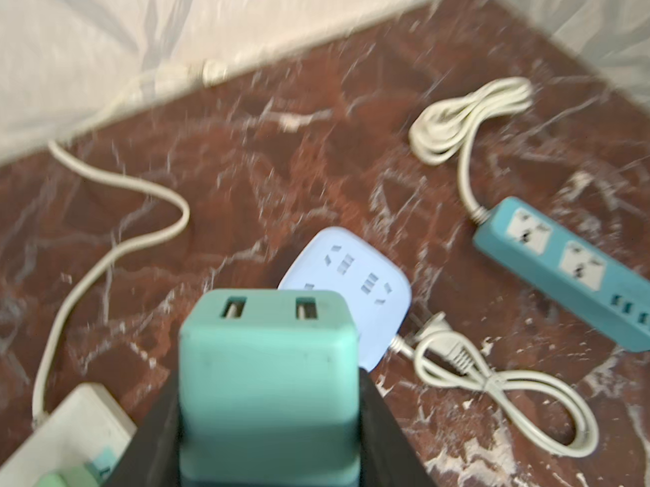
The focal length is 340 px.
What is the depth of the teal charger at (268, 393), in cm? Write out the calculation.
True size ≈ 4.0 cm
Edges: (179, 393), (358, 393)
Apparent size = 358 - 179 = 179 px
Depth = focal length · true size / apparent size = 340 · 4.0 / 179 = 7.6 cm
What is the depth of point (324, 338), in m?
0.073
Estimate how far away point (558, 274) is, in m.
0.301
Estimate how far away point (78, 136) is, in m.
0.386
